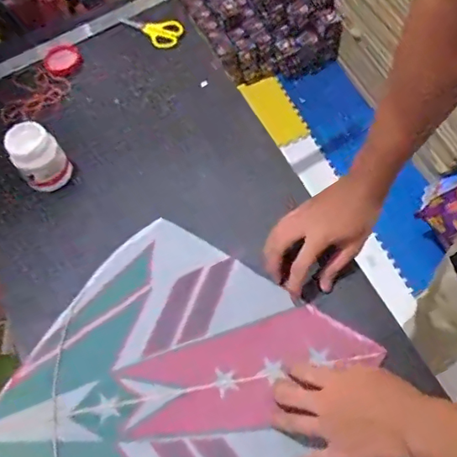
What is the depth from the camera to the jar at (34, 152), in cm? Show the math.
Opposite edges: (14, 124), (61, 187)
Real size across the line of sight: about 10.3 cm
Size in the image = sqrt((61 - 14)^2 + (187 - 124)^2) = 79 px
Focal length: about 530 px
Distance = focal length * real size / size in the image = 530 * 10.3 / 79 = 69.1 cm
